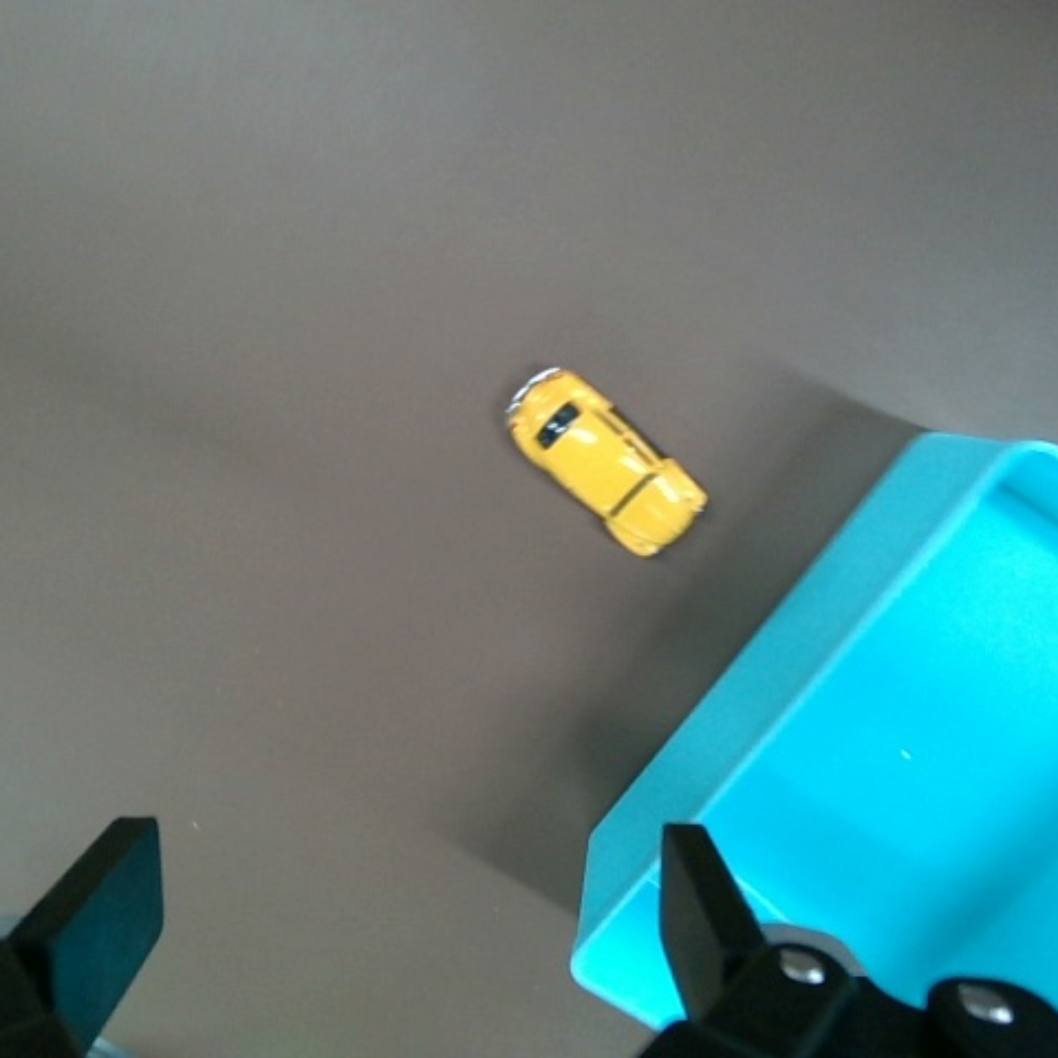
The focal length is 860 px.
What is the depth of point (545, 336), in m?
0.434
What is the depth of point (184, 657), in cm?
50.1
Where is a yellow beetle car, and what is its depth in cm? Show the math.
Location: (569, 430)
Opposite edges: (522, 386), (679, 531)
Apparent size = sqrt((679 - 522)^2 + (531 - 386)^2) = 214 px
True size ≈ 10.7 cm
Depth = focal length * true size / apparent size = 860 * 10.7 / 214 = 43.0 cm
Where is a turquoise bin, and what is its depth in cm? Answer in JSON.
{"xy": [926, 765], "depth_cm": 46.9}
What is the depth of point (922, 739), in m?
0.466
